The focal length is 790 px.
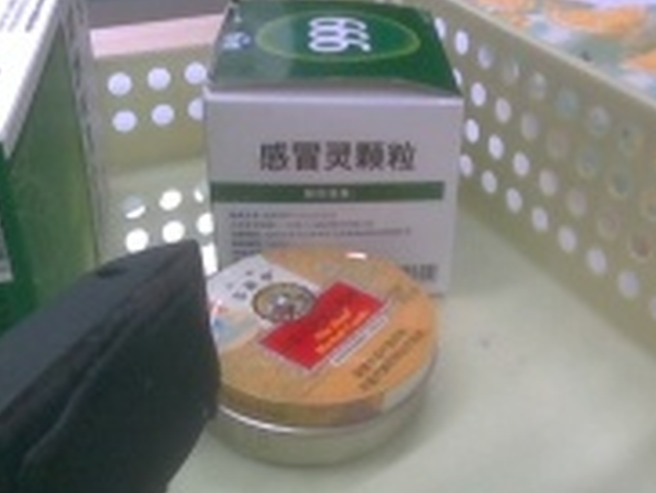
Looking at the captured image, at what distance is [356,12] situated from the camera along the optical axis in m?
0.286

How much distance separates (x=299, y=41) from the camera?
260 mm

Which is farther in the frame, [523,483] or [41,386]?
[523,483]

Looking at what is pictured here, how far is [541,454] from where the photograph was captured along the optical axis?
0.219m

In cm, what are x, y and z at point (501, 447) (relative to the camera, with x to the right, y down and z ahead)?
(5.0, 5.8, 22.2)

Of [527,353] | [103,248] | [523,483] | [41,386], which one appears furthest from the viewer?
[103,248]

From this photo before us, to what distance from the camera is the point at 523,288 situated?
28.0 cm

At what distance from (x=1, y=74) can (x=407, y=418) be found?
0.432ft

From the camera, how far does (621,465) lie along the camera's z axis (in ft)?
0.706

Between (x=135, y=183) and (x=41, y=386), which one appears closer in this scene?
(x=41, y=386)

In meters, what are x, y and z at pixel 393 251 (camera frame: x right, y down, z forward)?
(0.022, 0.002, 0.261)

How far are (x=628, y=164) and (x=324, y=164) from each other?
0.096 meters

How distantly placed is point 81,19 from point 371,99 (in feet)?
0.354

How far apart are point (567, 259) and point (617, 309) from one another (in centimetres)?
2.7

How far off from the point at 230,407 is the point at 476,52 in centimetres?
16.0

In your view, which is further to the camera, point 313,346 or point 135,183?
point 135,183

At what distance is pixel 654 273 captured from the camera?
238mm

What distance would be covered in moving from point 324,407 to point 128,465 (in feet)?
0.425

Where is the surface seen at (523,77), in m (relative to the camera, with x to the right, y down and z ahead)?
(0.070, -0.060, 0.272)

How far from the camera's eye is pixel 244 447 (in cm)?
22.0

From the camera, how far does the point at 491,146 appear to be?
0.297 meters

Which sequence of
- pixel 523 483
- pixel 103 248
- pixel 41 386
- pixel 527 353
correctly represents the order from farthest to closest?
pixel 103 248 → pixel 527 353 → pixel 523 483 → pixel 41 386

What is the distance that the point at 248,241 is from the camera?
257 mm
